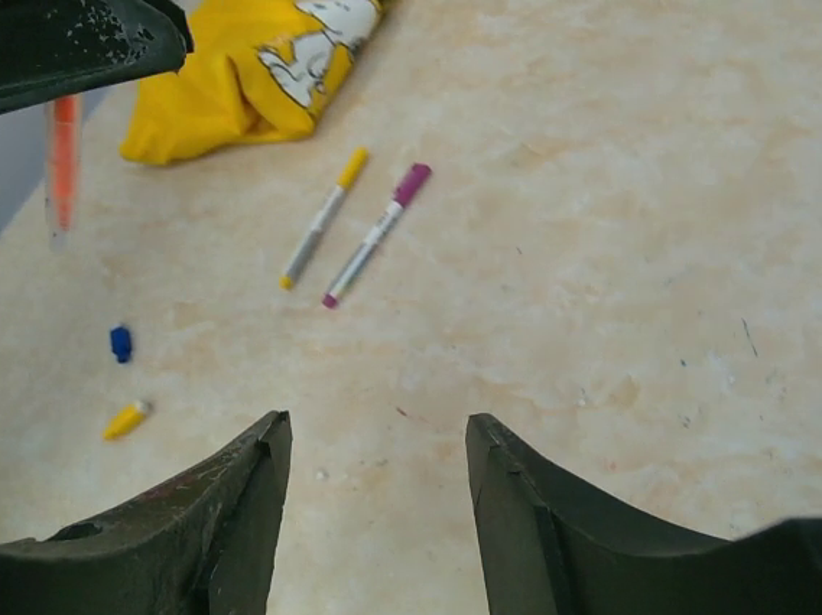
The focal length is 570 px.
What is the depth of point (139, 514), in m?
0.085
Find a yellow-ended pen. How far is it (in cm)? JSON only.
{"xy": [305, 249], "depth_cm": 45.6}
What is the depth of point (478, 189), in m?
0.436
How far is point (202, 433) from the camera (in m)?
0.420
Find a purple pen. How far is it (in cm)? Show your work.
Location: (418, 173)
Opposite edges: (326, 305), (424, 165)
Size in the image = √((424 − 326)² + (305 − 165)²) = 171 px
True size ≈ 13.8 cm
Distance = focal length × true size / size in the image = 570 × 13.8 / 171 = 46.0 cm
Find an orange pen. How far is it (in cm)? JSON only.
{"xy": [65, 111], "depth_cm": 15.8}
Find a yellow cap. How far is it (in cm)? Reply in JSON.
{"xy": [360, 155], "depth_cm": 48.3}
